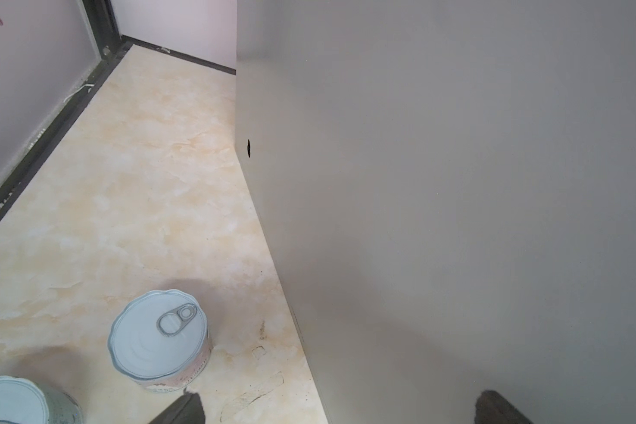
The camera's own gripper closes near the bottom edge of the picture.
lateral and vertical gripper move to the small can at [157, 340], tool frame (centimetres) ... 15 to the left and 9 down
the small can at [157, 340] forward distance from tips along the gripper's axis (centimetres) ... 12
